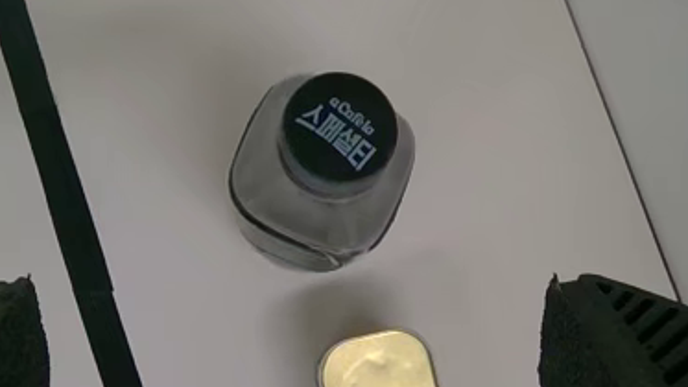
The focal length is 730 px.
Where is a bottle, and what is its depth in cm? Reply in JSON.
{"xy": [321, 164], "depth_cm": 23.5}
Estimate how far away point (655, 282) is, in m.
0.422
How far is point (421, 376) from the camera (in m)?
0.350
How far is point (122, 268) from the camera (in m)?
0.381
